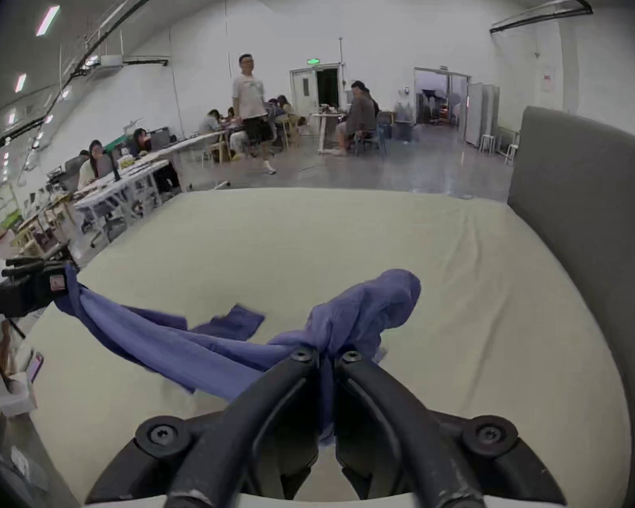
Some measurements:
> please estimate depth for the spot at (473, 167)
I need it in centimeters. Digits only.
329.5
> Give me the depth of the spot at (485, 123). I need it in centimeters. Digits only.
407.2
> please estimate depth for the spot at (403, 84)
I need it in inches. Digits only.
189.4
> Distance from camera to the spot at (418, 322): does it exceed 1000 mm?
no
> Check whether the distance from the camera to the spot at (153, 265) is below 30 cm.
no
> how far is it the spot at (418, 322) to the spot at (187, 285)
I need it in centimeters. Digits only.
62.4
